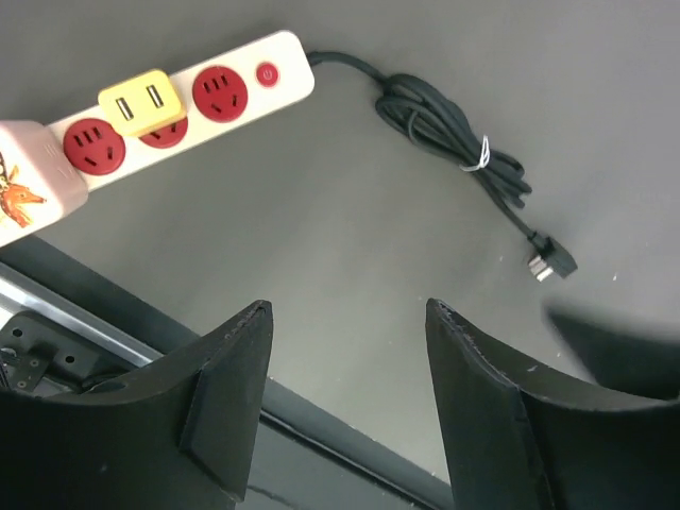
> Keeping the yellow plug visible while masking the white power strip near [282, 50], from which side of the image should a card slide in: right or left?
right
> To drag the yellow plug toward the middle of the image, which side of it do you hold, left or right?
right
